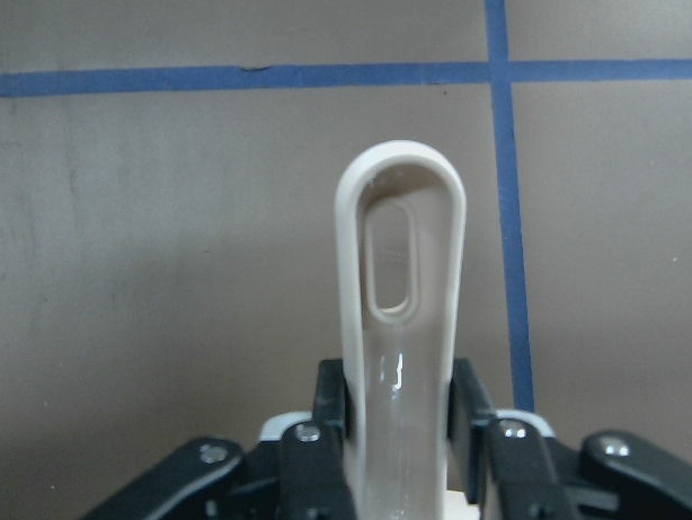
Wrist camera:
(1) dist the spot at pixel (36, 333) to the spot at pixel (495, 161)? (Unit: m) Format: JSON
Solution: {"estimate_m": 0.210}
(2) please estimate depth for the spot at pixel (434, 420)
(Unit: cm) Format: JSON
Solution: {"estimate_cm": 15.3}
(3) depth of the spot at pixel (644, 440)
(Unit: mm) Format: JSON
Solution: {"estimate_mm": 104}
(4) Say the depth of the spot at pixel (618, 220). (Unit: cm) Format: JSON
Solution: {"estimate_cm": 24.5}
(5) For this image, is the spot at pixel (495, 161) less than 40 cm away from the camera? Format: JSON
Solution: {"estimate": true}
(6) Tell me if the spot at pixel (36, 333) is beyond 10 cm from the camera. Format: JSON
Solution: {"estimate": true}
